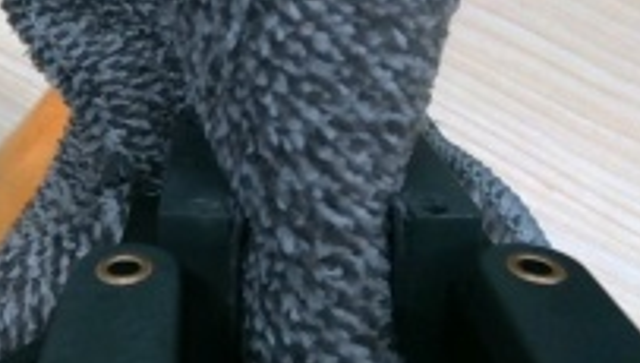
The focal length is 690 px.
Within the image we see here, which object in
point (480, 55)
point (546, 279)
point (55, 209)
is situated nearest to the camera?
point (546, 279)

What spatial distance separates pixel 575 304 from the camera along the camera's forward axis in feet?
0.231

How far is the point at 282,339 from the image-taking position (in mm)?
78

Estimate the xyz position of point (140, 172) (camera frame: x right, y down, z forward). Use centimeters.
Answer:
(-2.6, -0.1, 9.7)

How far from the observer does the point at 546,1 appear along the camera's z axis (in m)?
0.313

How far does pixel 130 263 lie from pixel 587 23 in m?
0.285

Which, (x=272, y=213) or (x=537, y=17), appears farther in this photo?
(x=537, y=17)

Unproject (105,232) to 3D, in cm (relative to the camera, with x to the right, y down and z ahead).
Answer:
(-2.9, 0.7, 9.2)

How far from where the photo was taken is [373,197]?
7.9cm

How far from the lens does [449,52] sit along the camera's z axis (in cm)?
29.0

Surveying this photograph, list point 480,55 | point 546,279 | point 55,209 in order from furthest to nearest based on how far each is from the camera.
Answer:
1. point 480,55
2. point 55,209
3. point 546,279

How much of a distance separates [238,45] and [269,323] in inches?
1.23

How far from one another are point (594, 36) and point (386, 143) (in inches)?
10.27

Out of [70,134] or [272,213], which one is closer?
[272,213]

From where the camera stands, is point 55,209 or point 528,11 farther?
point 528,11

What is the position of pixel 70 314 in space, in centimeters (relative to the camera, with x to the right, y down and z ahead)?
(-2.3, 1.2, 6.3)

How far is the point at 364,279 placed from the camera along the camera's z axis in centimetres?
7.9

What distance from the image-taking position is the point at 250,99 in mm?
76

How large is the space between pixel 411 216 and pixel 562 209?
0.661ft

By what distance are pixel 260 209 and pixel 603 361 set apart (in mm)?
36

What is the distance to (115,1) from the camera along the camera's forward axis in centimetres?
9.0

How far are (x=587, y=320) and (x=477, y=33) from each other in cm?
24.5

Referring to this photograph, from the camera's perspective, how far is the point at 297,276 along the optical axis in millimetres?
77
